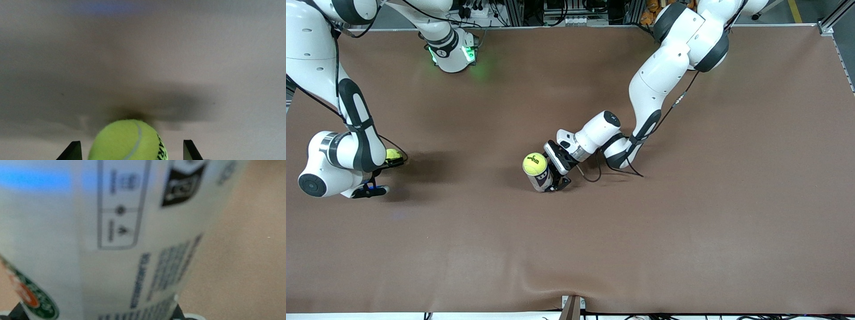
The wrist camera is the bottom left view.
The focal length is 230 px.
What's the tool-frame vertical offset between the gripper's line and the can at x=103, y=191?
A correction of 7.8 cm up.
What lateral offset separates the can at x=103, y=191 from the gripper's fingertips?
I'd say 0.8 cm right.
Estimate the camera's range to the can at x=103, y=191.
Estimated at 5.0 cm.
